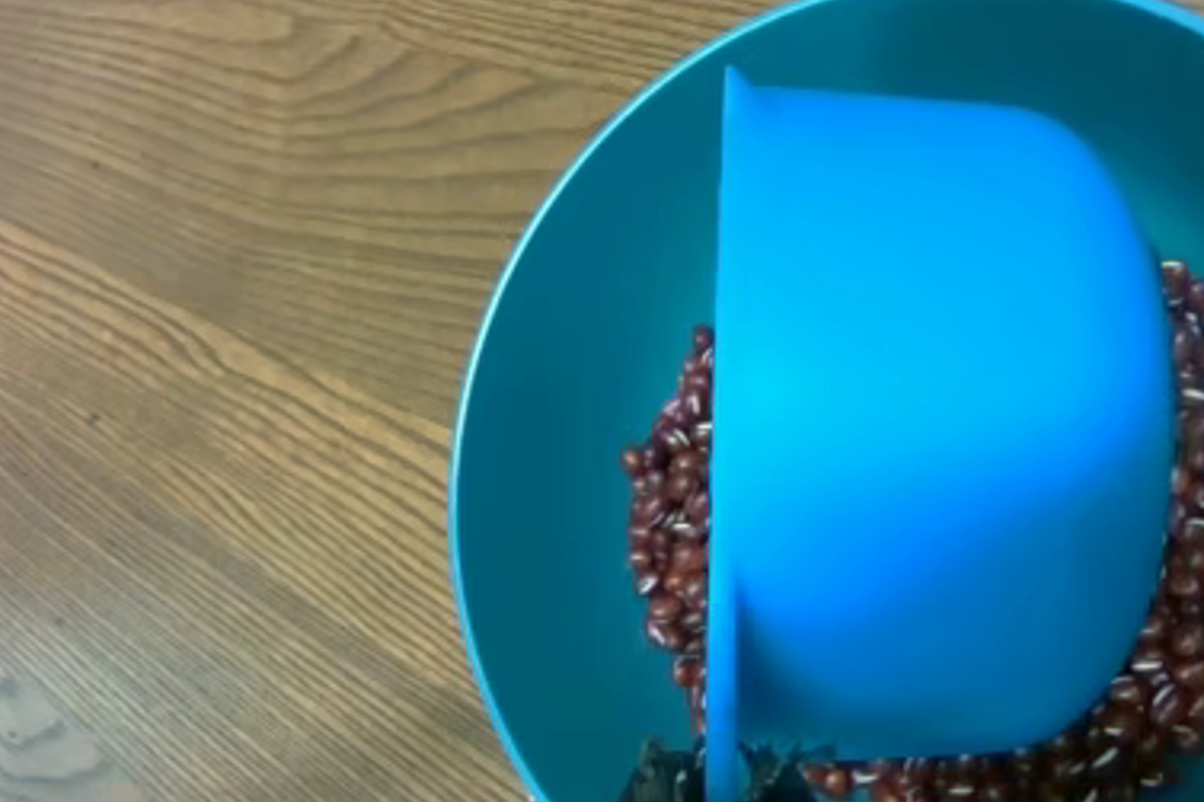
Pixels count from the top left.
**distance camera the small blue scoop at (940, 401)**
Roughly 0.096 meters.

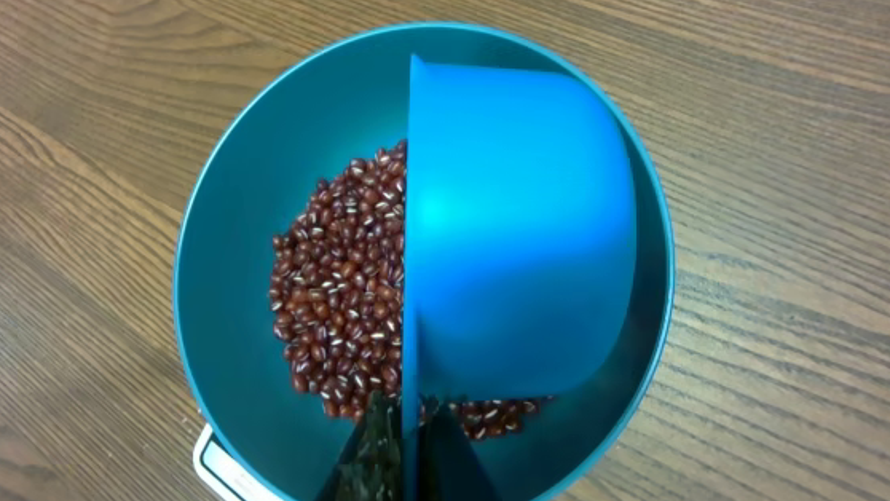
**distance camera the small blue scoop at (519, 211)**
Roughly 0.095 meters.

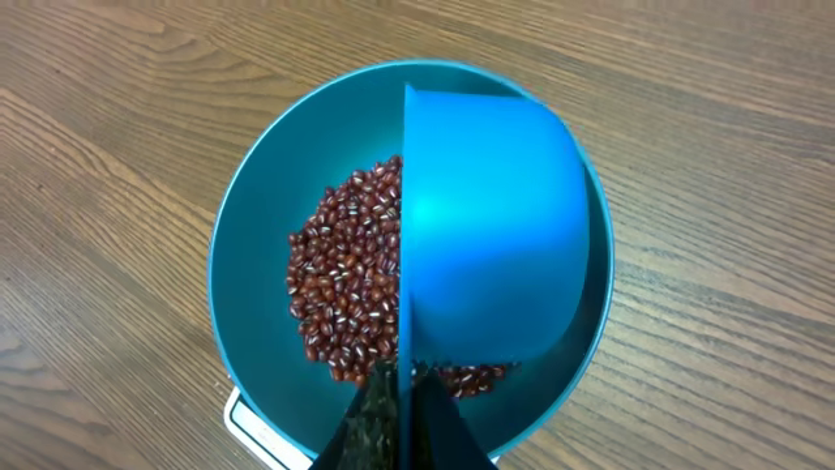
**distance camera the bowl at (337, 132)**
Roughly 0.215 meters.

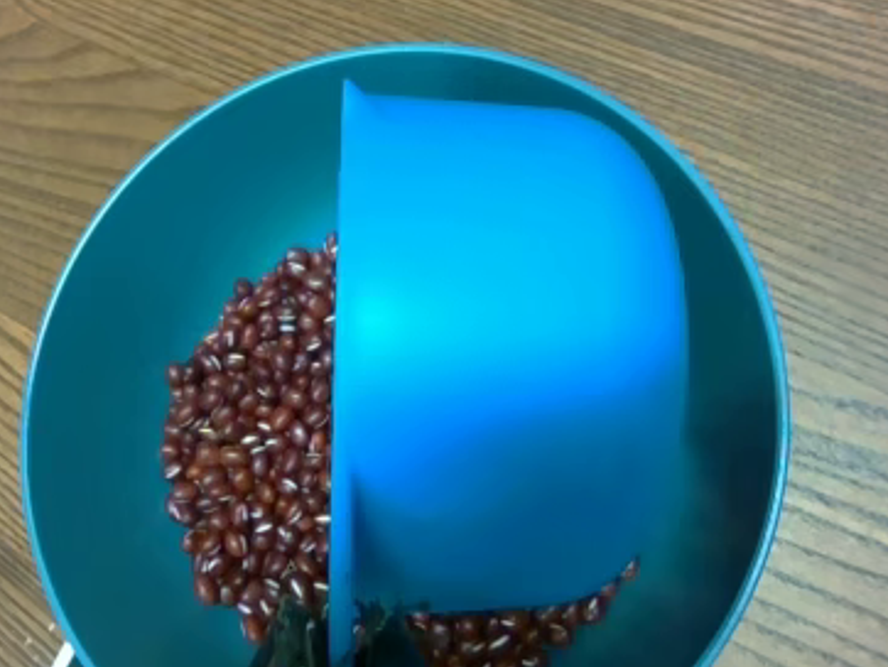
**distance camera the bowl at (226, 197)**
Roughly 0.217 meters.

